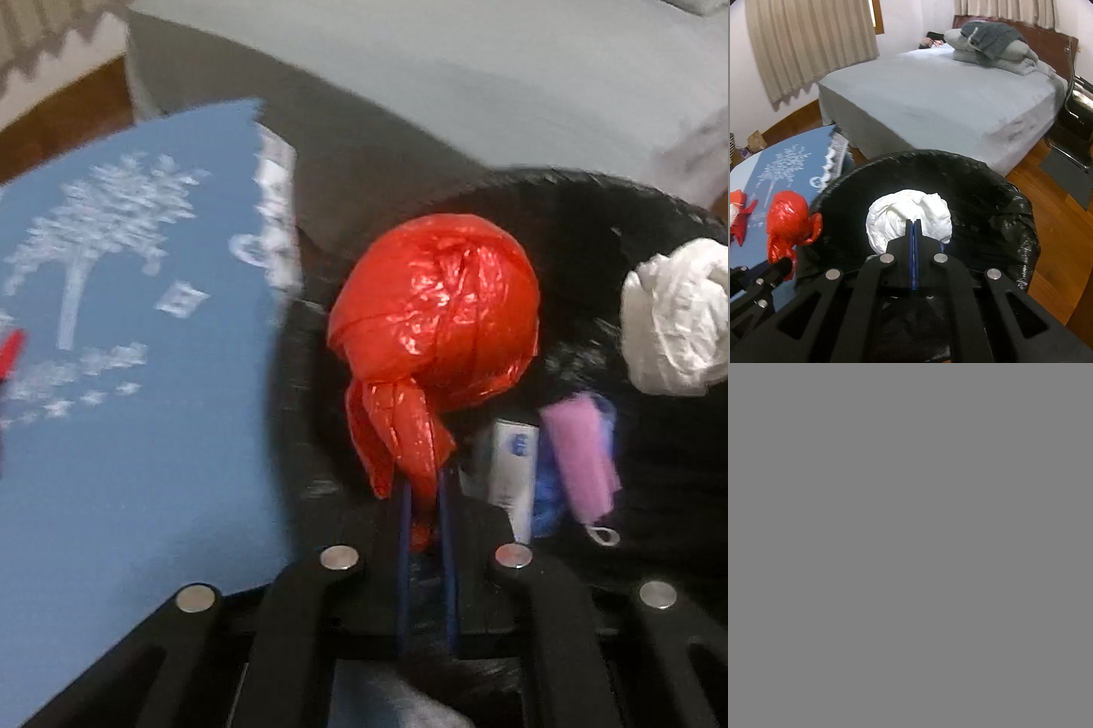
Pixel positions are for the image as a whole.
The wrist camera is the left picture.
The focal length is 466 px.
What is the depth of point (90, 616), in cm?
16.4
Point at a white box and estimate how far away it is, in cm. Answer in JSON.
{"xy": [511, 460], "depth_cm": 33.1}
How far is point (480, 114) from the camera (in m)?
0.488
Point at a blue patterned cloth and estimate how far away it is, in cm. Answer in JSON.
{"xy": [120, 437], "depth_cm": 21.9}
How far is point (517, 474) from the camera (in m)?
0.327
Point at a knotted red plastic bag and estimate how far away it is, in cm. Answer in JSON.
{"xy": [435, 316], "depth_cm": 11.2}
